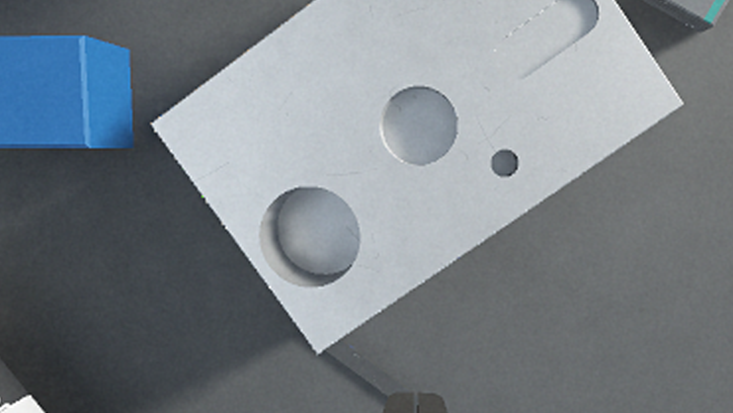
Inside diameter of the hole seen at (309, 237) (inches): 1.5 in
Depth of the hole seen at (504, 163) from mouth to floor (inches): 0.5 in
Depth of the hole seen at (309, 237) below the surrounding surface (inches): 1.1 in
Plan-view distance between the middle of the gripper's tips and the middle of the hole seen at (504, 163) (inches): 2.0 in
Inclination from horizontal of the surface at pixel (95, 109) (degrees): 88°
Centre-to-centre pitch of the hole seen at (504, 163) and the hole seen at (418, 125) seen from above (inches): 1.3 in
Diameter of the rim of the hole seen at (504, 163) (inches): 0.4 in
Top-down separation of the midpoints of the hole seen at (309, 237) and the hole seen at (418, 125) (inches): 2.3 in
